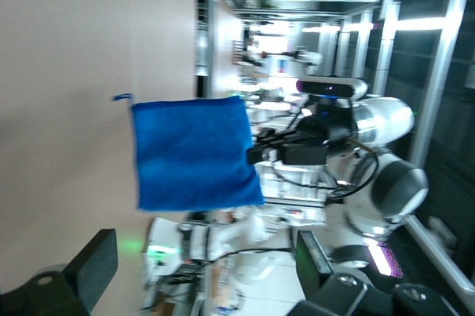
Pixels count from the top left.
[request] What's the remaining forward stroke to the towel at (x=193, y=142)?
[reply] 0.223 m
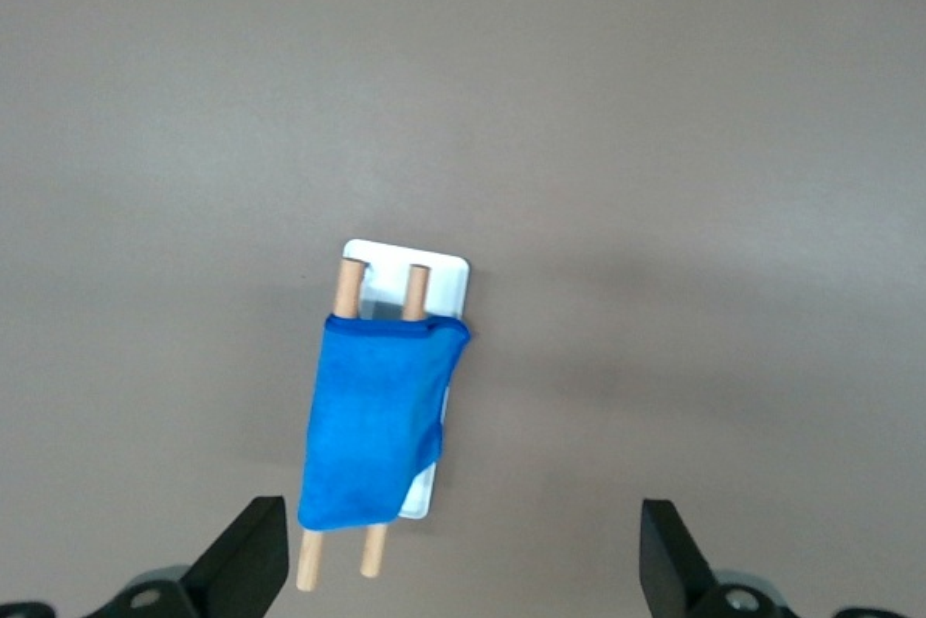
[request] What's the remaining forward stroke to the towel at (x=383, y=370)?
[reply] 0.242 m
